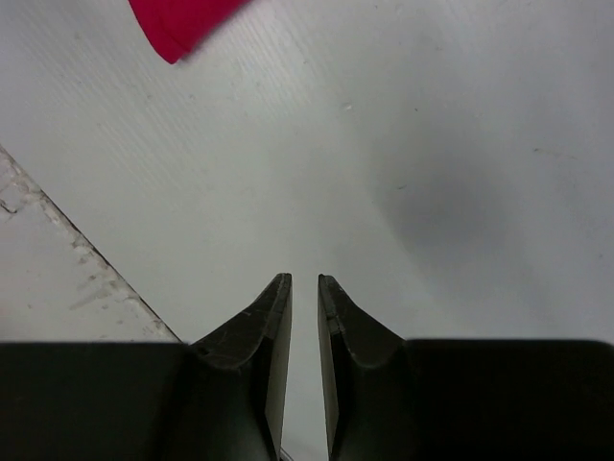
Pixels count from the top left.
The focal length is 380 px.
- i need the depth for pixel column 271, row 256
(A) 6 inches
(B) 10 inches
- (B) 10 inches
- Depth estimate for pixel column 538, row 147, please.
(A) 7 inches
(B) 12 inches
(C) 4 inches
- (A) 7 inches
- What's the range from the camera to pixel column 265, row 19?
(A) 7 inches
(B) 5 inches
- (A) 7 inches
- How far is it from pixel column 598, row 201 over to pixel column 538, row 147 (inches)? Roughly is fine.
- 2 inches
- Estimate the true distance between pixel column 217, row 89 and pixel column 107, row 258.
(A) 9 inches
(B) 5 inches
(C) 6 inches
(D) 13 inches
- (C) 6 inches
- Q: distance between pixel column 150, row 360 and pixel column 271, row 256?
(A) 9 inches
(B) 5 inches
(C) 16 inches
(D) 3 inches
- (A) 9 inches
- What's the range from the camera to pixel column 107, row 258?
(A) 5 inches
(B) 11 inches
- (B) 11 inches
